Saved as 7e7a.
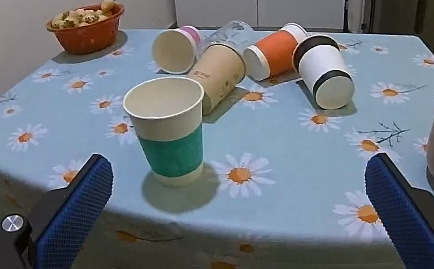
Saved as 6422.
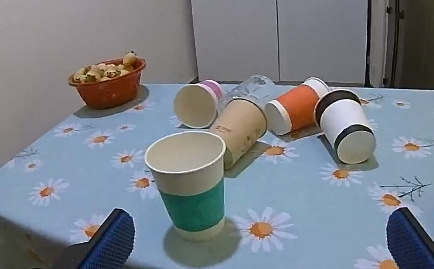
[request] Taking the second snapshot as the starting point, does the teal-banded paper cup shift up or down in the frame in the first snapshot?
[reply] Up
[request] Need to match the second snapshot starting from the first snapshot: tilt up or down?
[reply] Up
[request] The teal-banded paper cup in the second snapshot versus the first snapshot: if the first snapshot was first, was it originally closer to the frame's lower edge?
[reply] No
